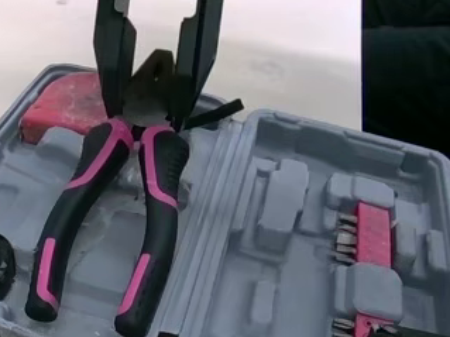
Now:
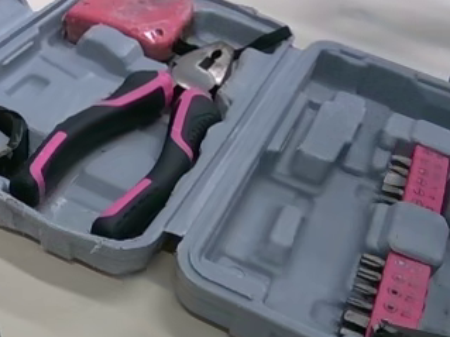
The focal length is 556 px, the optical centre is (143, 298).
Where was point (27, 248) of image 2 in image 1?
out of view
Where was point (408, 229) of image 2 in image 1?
[368, 289]
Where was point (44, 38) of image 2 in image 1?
[5, 146]
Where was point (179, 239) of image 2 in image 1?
out of view
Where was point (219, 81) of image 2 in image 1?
hidden
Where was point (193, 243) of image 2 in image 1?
out of view
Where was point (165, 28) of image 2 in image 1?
hidden
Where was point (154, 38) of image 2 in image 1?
hidden
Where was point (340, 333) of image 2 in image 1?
out of view
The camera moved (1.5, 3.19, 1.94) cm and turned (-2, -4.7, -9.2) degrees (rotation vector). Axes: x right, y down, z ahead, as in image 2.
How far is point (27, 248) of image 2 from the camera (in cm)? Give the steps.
Match in image 1: out of view, so can't triangulate
Depth ≈ 20.9 cm
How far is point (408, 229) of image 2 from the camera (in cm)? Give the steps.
Match in image 1: (368, 289)
Lens distortion: small
Corrected for the turn = (368, 289) rotated by (2, 4.7, 9.2) degrees = (423, 310)
Disparity in y = 310 - 229 = 81 px
Pixels from centre = 310 - 298 = 12 px
Depth = (focal length · move down - pixels from centre · move ahead) / disparity = (556 · 3.19 - 12 · 1.94) / 81 = (1773.64 - 23.28) / 81 = 1750.36 / 81 = 21.6 cm
